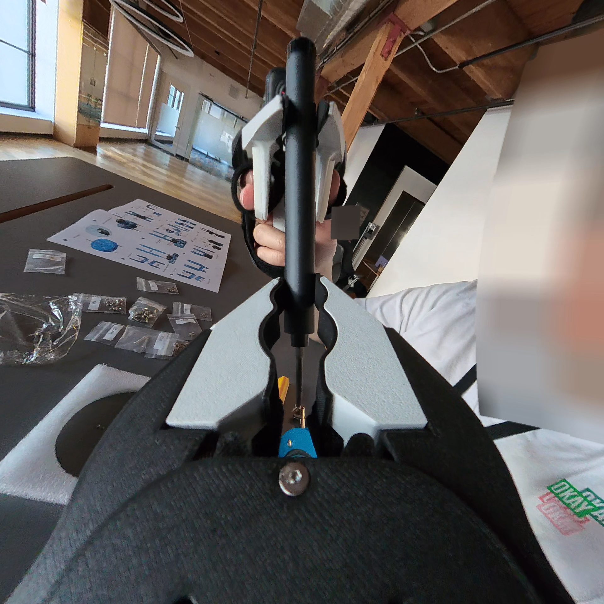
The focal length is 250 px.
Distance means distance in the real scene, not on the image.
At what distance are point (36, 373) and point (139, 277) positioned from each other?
22.4cm

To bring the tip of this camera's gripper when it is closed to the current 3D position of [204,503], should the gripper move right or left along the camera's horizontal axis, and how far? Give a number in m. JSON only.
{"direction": "left", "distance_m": 0.017}

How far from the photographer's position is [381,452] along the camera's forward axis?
63 mm

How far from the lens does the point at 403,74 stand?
332.5 cm

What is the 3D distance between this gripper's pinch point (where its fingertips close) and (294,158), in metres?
0.063

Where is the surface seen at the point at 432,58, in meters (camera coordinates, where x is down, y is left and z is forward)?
(-2.953, -1.582, 3.075)

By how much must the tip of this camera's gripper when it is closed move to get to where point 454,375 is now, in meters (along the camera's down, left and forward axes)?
(0.113, -0.204, 0.186)

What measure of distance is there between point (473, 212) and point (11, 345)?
3279 millimetres

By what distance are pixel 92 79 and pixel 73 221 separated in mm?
6672

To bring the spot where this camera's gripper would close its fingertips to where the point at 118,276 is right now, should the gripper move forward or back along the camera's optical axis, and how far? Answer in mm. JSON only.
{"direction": "forward", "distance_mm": 273}

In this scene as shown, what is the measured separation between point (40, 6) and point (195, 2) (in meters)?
2.308

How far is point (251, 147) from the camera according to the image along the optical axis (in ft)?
0.523

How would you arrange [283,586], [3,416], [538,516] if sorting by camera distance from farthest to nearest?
[538,516] > [3,416] > [283,586]

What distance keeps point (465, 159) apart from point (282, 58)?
3797mm

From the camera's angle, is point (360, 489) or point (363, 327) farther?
point (363, 327)

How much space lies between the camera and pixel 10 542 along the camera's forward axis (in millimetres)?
160

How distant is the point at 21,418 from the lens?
21.3 centimetres

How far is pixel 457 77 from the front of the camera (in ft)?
10.825

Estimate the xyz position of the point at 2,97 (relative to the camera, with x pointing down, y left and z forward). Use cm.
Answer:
(-311.1, 456.0, 386.4)

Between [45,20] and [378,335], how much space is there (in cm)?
700.9

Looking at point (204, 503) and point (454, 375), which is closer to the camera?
point (204, 503)

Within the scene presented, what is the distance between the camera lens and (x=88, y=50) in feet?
14.477

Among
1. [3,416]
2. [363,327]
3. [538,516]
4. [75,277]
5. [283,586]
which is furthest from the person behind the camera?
[75,277]

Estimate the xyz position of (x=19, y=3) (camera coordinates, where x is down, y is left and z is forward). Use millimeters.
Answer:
(-4265, 4036, 3618)

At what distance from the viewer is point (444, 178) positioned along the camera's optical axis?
307.2 centimetres

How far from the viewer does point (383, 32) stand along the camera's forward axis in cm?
224.1

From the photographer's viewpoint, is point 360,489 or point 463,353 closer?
point 360,489
